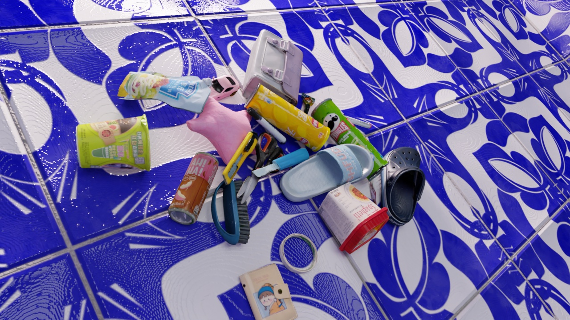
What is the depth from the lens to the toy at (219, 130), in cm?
89.8
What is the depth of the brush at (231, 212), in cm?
82.5
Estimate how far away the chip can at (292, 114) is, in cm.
100.7
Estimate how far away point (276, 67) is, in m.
1.032
